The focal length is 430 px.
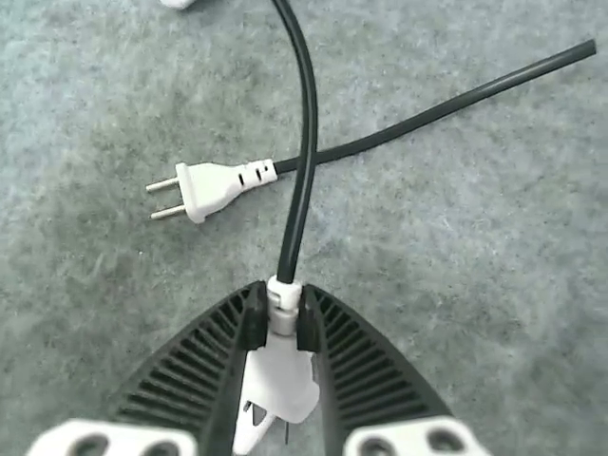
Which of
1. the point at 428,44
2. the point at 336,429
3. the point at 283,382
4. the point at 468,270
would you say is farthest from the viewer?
the point at 428,44

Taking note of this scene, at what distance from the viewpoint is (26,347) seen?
190 mm

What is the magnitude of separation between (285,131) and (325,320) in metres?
0.12

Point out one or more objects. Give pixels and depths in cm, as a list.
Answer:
- white two-prong plug [275, 370]: 13.5 cm
- loose white plug [214, 185]: 18.7 cm

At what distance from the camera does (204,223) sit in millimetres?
201

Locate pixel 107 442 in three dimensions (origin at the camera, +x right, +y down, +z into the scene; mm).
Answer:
(-31, 36, 71)

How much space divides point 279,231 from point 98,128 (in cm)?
11.3

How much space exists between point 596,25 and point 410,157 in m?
0.12

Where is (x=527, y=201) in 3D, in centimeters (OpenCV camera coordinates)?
(9.9, -1.0, 18.9)

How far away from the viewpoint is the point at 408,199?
7.67 inches

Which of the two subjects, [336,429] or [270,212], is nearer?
[336,429]

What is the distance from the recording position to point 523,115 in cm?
20.1

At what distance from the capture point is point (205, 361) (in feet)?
0.31

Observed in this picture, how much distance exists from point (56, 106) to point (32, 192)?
4.9cm

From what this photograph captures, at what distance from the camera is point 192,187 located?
0.19m

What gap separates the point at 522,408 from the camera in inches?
6.43

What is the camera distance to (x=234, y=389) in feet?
0.32
